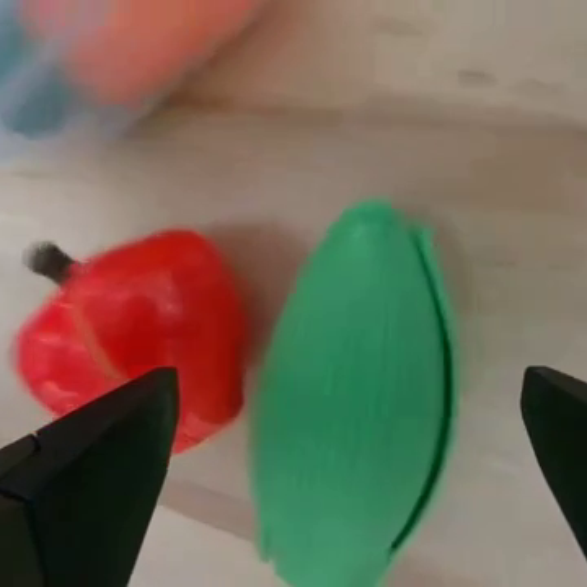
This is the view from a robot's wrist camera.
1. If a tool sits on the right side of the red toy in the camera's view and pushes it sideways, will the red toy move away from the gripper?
Yes.
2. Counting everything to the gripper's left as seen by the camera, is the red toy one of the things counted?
Yes.
